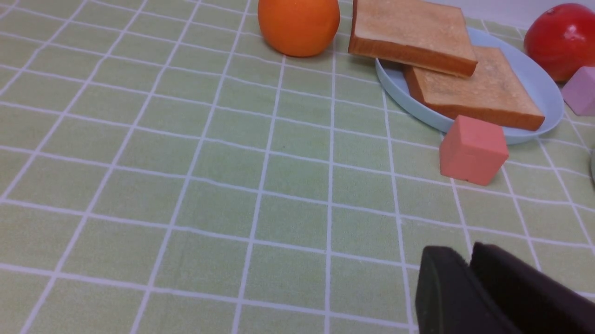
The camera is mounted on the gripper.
The z-distance from the camera to the salmon cube at column 472, row 148 is 303 millimetres.
Edge to edge, the salmon cube at column 472, row 148 spans 49 millimetres.
